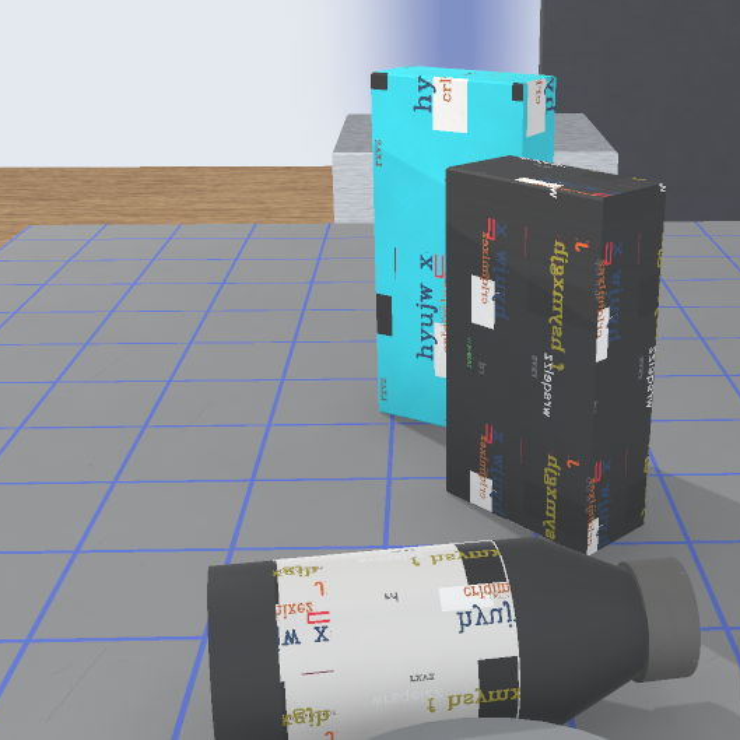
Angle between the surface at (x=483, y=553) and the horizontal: 2 degrees
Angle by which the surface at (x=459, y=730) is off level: 0 degrees
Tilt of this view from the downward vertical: 69 degrees
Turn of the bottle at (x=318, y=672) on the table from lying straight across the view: 6 degrees
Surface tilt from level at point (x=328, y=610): 31 degrees
